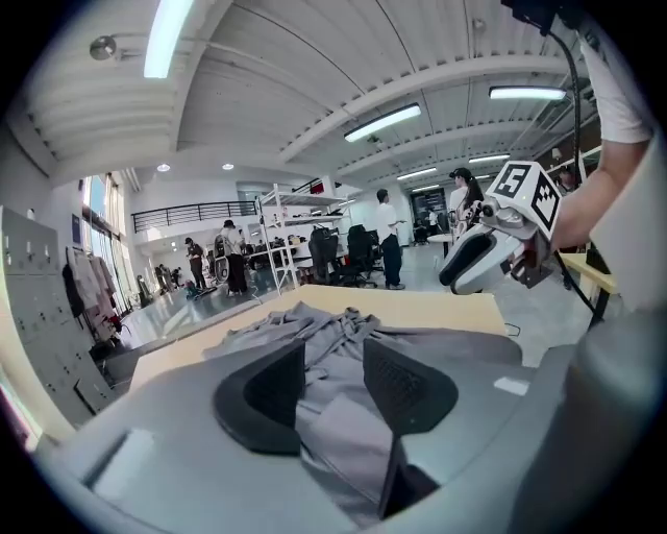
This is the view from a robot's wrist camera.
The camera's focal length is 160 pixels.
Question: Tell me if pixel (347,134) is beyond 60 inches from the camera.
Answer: Yes.

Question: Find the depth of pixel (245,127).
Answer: ~67.5 inches.

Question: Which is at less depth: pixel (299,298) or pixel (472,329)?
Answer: Pixel (472,329).

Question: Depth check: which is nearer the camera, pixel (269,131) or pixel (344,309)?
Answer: Pixel (344,309).

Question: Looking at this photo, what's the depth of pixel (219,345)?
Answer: ~17.4 inches.

